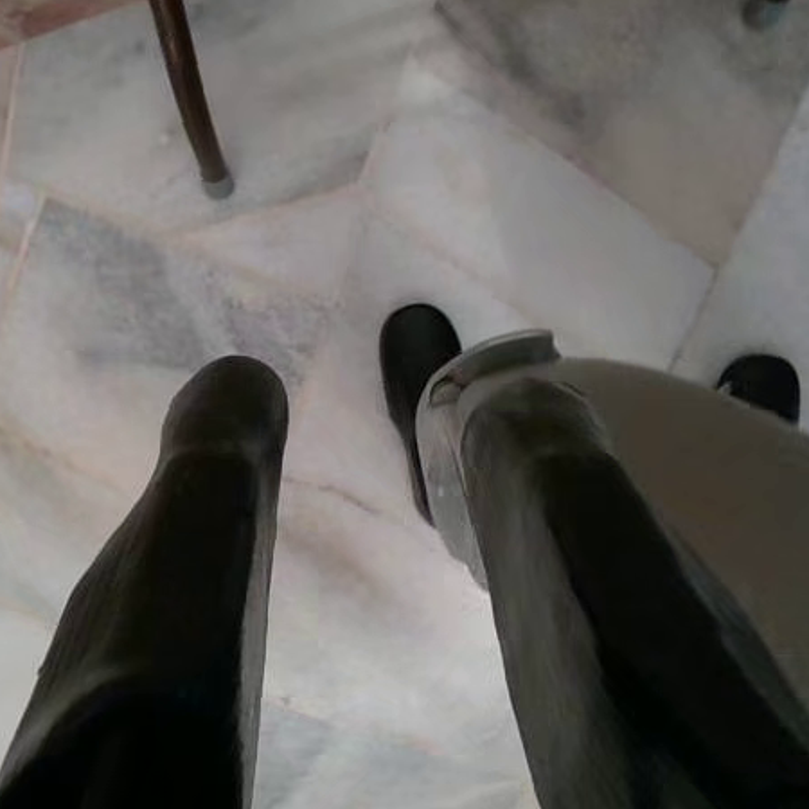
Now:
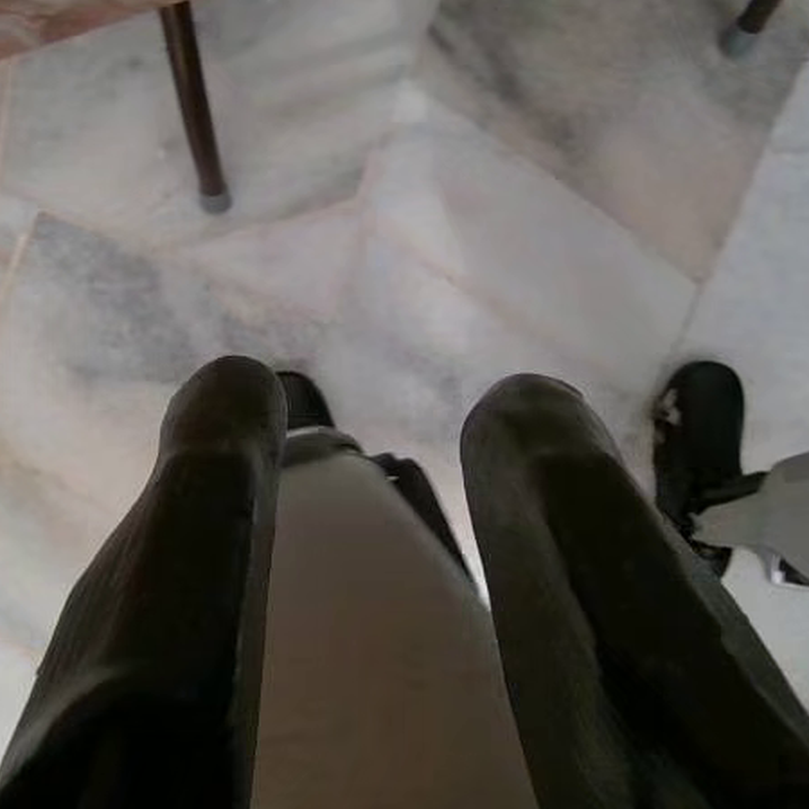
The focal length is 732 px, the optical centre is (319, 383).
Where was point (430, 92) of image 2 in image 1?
[437, 72]
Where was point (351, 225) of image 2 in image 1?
[355, 209]
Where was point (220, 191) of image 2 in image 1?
[222, 176]
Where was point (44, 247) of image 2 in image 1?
[51, 233]
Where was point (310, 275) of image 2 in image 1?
[313, 260]
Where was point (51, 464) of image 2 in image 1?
[61, 445]
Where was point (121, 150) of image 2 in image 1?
[126, 135]
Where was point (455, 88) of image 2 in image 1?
[463, 67]
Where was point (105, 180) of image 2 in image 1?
[110, 166]
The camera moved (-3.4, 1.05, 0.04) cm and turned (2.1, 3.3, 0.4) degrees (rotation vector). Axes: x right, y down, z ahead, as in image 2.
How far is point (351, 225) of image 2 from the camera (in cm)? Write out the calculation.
In image 1: (355, 209)
Lens distortion: small
Without the rotation = (355, 209) rotated by (-2.1, -3.3, -0.4) degrees = (312, 237)
Parallax in x = 312 - 351 = -39 px
Pixels from centre = 312 - 319 = -7 px
Depth = (focal length * move right - pixels from centre * move ahead) / parallax = (732 * (-3.4) - (-7) * 0.04) / (-39) = (-2488.8 - (-0.28)) / (-39) = -2488.52 / (-39) = 63.8 cm
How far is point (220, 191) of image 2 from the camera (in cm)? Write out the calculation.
In image 1: (222, 176)
Lens distortion: small
Without the rotation = (222, 176) rotated by (-2.1, -3.3, -0.4) degrees = (179, 204)
Parallax in x = 179 - 220 = -41 px
Pixels from centre = 179 - 319 = -140 px
Depth = (focal length * move right - pixels from centre * move ahead) / parallax = (732 * (-3.4) - (-140) * 0.04) / (-41) = (-2488.8 - (-5.6)) / (-41) = -2483.2 / (-41) = 60.6 cm
